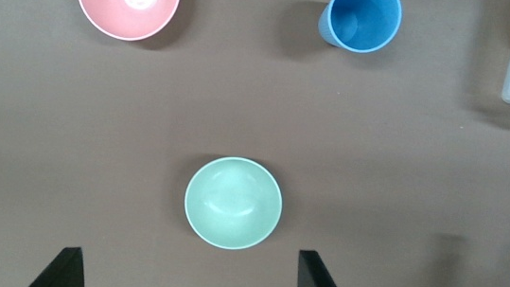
* **forward distance from the gripper tips along the gripper's axis to the green bowl at (233,203):** 38.6 cm
* **camera range to the blue cup at (360,21):** 50.3 cm
* **the green bowl at (233,203) left or right of hand:** Right
